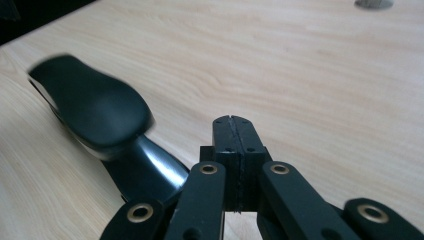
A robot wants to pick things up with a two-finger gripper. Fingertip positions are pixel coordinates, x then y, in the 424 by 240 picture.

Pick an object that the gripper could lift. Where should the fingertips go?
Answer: [[42, 147], [129, 80]]

